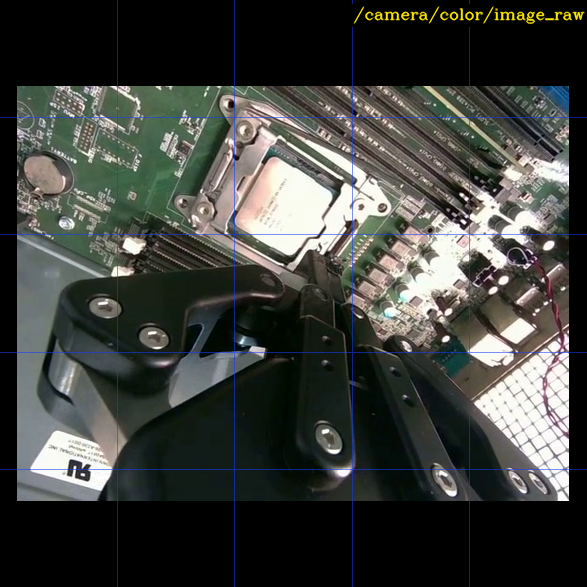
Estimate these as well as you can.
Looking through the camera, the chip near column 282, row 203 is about 7.0 inches away.
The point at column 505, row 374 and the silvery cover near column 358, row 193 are 5.6 inches apart.
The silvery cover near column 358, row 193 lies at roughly 7.0 inches from the camera.
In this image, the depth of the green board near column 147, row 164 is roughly 6.9 inches.
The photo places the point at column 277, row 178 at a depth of 6.8 inches.
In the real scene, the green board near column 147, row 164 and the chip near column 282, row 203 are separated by 2.9 inches, point to point.
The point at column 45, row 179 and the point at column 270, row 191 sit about 4.6 inches from each other.
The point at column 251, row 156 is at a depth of 6.6 inches.
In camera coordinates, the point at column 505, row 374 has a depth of 8.1 inches.
